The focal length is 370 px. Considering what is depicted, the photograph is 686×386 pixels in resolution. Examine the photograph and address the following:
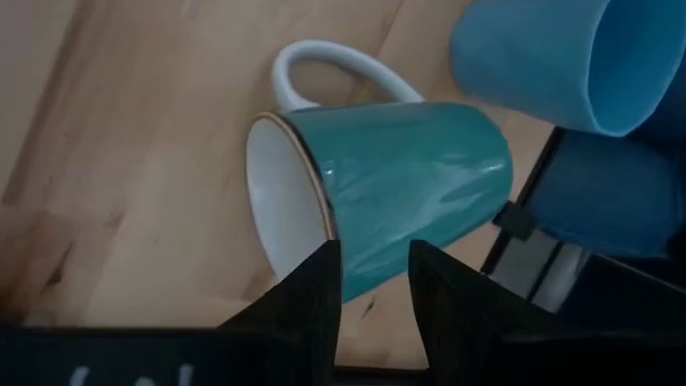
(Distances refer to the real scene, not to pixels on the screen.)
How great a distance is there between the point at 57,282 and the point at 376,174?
17.1cm

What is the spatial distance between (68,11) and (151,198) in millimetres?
89

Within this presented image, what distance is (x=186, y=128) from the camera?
191 millimetres

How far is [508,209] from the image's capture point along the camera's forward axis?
335mm

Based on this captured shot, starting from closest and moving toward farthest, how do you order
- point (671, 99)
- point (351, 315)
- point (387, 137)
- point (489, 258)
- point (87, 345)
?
point (87, 345) < point (387, 137) < point (351, 315) < point (489, 258) < point (671, 99)

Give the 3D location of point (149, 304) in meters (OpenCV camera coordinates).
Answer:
(-0.112, 0.064, 0.213)

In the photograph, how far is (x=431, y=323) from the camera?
0.085 m

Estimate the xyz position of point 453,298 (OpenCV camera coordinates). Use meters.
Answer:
(0.022, 0.021, 0.072)

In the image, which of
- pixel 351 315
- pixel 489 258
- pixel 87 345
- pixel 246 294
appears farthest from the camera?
pixel 489 258

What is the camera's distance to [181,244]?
0.210 metres

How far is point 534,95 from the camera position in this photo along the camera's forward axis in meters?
0.204

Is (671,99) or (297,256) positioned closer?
(297,256)

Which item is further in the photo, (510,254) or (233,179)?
(510,254)

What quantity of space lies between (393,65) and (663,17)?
0.488ft

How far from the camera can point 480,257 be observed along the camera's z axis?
1.134ft

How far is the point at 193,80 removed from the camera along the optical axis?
0.185 meters

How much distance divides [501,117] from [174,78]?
0.242 metres

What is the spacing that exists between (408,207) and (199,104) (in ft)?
0.391

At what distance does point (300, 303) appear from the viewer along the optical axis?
66 mm

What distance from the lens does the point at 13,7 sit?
5.74 inches

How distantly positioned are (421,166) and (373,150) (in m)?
0.023

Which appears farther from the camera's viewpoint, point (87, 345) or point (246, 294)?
point (246, 294)

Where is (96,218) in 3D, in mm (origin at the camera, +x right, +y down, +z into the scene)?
(-123, 13, 185)
